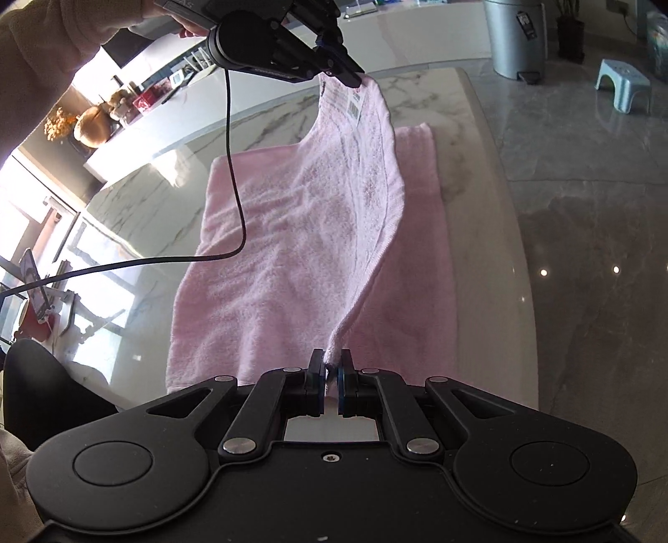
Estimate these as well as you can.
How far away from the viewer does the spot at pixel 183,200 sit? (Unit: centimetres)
48.0
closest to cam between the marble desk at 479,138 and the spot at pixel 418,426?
spot at pixel 418,426
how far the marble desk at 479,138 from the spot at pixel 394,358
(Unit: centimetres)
26.3
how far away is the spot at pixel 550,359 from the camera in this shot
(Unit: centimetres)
55.0
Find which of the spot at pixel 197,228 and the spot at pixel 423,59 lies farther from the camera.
spot at pixel 423,59
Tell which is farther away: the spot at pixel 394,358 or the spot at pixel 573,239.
spot at pixel 573,239
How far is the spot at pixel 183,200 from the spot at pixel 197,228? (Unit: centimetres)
11.2
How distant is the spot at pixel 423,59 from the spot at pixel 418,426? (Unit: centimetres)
167.2
